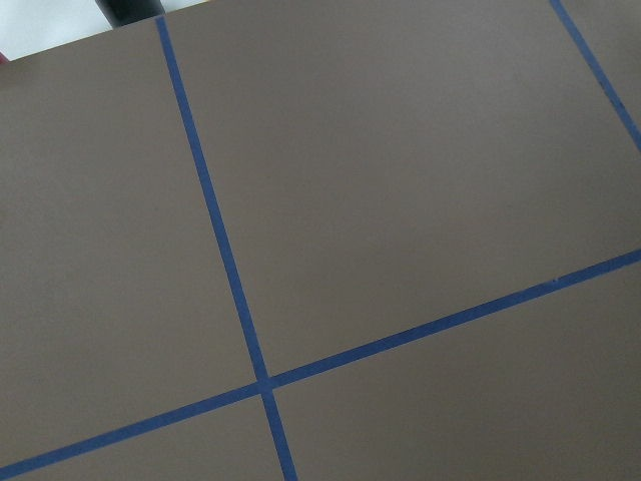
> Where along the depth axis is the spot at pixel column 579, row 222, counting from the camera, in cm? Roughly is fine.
Close to 42 cm.
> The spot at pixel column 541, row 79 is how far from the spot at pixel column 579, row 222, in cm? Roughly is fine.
roughly 15 cm
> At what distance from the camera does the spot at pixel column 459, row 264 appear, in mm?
Approximately 411 mm.
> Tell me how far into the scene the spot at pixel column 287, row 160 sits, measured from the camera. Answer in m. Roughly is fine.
It's roughly 0.44 m from the lens.
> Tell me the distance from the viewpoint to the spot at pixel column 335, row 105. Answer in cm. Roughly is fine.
It's 46 cm away.
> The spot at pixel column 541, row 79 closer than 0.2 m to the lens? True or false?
false
